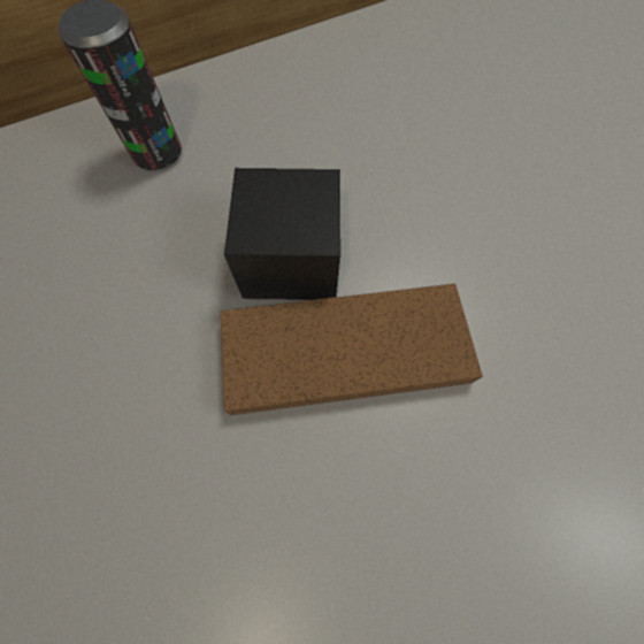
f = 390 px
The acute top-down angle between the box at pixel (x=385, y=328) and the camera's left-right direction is 8 degrees.
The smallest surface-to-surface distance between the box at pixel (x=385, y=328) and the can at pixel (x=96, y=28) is 18.8 cm.
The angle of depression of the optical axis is 68 degrees.
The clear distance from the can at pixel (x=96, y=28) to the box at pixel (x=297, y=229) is 11.2 cm.
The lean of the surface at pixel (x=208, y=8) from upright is 0 degrees.
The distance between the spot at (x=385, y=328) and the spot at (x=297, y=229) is 10.7 cm.
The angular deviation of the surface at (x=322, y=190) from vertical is 90 degrees.
